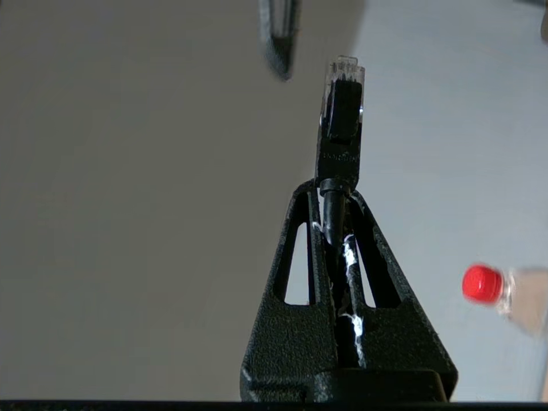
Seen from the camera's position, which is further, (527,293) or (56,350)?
(56,350)

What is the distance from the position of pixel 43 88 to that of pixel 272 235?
1.183 feet

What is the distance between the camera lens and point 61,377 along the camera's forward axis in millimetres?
459

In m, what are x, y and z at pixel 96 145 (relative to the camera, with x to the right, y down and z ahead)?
(-0.233, -0.078, 0.496)

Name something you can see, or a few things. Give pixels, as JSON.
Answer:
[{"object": "cable", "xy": [340, 116]}]

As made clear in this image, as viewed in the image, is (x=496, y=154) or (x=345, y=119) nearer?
(x=345, y=119)

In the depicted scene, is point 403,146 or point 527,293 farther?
point 403,146

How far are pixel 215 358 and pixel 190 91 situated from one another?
35.2cm

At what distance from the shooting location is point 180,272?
47.7 cm

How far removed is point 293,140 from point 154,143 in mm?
185

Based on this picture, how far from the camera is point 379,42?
0.525 m

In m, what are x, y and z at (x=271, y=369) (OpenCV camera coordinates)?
(0.000, 0.030, 0.066)

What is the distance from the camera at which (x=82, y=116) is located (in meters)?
0.500

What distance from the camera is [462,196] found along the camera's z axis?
494 millimetres

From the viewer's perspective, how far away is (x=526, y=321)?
303 mm

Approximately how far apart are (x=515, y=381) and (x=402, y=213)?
267mm

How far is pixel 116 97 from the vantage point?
0.505m

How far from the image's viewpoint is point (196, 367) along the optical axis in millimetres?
463
